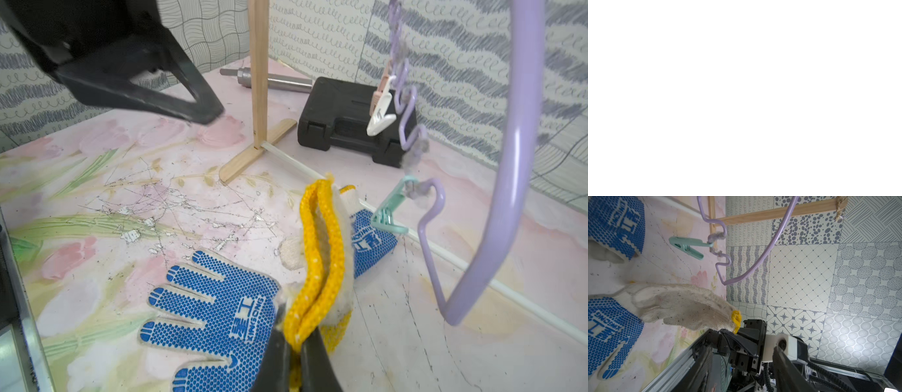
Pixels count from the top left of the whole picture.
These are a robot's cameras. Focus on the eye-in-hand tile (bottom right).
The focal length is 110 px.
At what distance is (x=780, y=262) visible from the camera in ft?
2.156

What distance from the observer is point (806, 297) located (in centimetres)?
65.4

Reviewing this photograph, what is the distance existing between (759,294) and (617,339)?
2.083 feet

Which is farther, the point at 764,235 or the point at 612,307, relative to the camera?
the point at 764,235

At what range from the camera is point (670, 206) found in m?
0.304

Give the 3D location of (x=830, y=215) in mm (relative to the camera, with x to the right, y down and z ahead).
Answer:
(436, -353, 547)

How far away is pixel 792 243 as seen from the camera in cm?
62.1

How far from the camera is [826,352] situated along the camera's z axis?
69.3cm

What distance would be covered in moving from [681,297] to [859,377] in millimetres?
1019

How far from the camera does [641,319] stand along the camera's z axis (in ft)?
0.808

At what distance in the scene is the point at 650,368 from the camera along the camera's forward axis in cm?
28.7

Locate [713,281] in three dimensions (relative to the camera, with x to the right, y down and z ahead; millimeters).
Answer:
(-145, -47, 550)

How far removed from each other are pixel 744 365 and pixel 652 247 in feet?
1.088

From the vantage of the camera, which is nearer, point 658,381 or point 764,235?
point 658,381

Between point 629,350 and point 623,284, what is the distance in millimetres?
136

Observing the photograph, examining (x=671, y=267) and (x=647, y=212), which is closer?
(x=647, y=212)

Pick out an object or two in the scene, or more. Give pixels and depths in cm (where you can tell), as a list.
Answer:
- off-white knitted glove (686,305)
- mint-green plastic peg (686,247): 19.4 cm

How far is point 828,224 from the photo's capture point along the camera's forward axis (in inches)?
21.91
